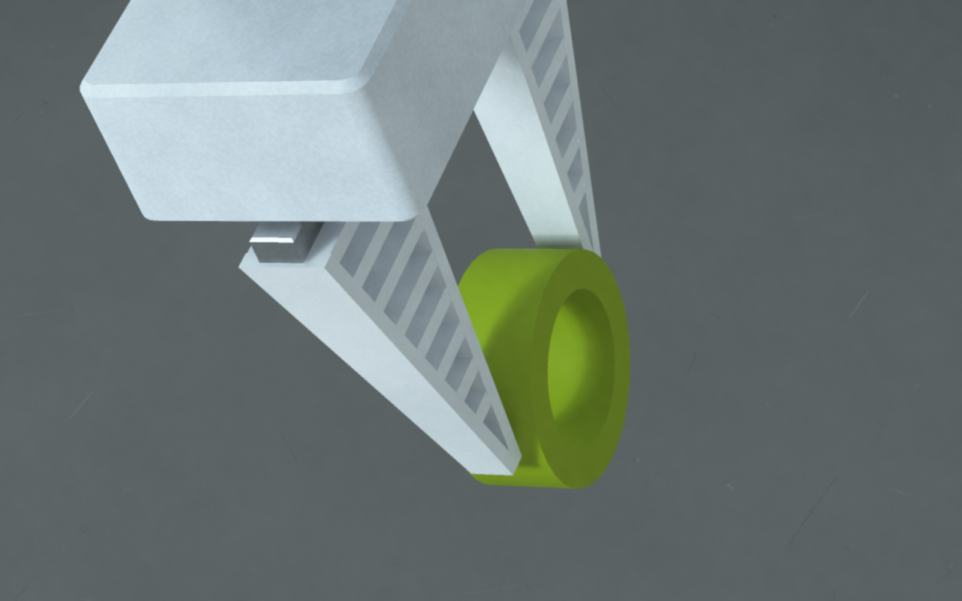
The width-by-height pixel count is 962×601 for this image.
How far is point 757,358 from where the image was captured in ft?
3.045

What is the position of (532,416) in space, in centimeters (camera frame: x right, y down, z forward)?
(1.0, 2.2, 64.4)

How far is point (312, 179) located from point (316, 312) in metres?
0.037

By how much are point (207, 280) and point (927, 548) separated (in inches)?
8.45

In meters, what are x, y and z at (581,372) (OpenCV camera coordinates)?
(0.020, 0.015, 0.681)

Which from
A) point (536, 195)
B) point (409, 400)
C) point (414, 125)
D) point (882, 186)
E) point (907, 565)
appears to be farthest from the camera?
point (882, 186)

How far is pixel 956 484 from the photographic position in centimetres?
90.4

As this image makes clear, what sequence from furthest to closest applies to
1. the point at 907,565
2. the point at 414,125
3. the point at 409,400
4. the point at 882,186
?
the point at 882,186 > the point at 907,565 > the point at 409,400 > the point at 414,125

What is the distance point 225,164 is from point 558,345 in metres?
0.135

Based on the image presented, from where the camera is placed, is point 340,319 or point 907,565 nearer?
point 340,319

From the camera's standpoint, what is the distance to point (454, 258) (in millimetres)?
947

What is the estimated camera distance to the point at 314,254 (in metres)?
0.574

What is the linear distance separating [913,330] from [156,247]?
21.4 cm

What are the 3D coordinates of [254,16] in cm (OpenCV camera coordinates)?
(-3.8, -4.8, 56.4)

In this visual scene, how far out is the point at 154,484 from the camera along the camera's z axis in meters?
0.900

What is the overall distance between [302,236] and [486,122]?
9.3cm

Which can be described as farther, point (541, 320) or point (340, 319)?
point (541, 320)

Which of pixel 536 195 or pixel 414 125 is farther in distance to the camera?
pixel 536 195

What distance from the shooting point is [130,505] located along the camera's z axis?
896mm

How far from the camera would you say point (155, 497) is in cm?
89.7

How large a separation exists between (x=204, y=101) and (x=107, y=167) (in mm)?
414

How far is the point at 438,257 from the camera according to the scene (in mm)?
612

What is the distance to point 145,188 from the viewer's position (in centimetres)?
57.7
